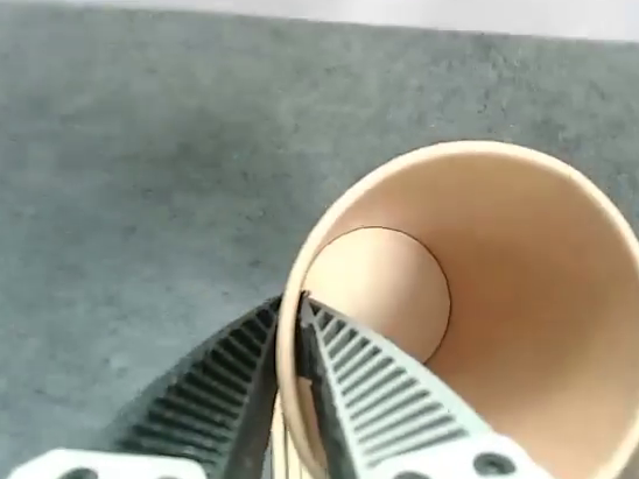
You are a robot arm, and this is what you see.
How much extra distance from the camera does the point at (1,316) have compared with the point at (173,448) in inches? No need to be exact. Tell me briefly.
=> 7 inches more distance.
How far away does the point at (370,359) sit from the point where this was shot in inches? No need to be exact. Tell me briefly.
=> 4 inches from the camera.
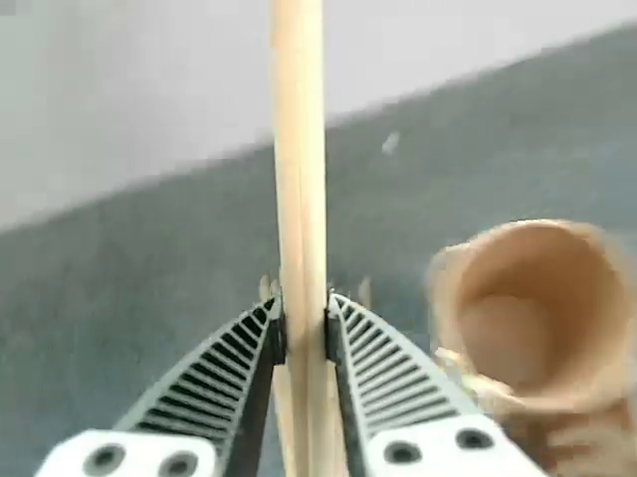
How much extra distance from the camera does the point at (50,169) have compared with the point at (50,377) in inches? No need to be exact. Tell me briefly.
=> 5 inches more distance.
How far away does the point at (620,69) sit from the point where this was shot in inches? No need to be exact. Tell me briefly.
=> 18 inches from the camera.
